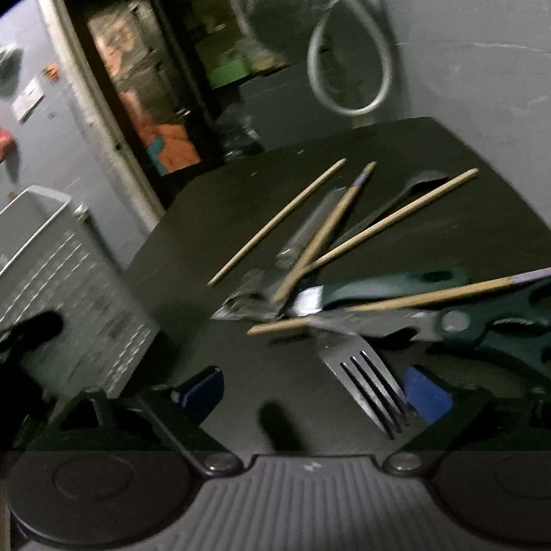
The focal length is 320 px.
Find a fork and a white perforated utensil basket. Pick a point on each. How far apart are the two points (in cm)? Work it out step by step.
Fork: at (352, 360), depth ≈ 18.0 cm
White perforated utensil basket: at (54, 247), depth ≈ 16.4 cm
Offset across the image ≈ 21.9 cm
Depth offset = 18.0 - 16.4 = 1.6 cm
Straight-line distance = sqrt(offset across the image^2 + depth offset^2) = sqrt(21.9^2 + 1.6^2) = 22.0 cm
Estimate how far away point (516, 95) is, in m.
0.191
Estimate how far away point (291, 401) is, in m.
0.181
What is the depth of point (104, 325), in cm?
20.7
